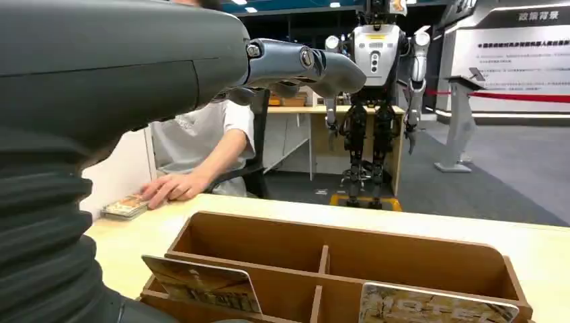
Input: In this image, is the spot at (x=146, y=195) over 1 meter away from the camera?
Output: no
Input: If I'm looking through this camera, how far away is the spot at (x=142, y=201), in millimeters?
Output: about 527 millimeters
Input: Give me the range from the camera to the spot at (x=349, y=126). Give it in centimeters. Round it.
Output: about 181 centimeters
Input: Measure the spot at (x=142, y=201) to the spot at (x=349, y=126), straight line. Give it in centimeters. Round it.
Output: about 147 centimeters
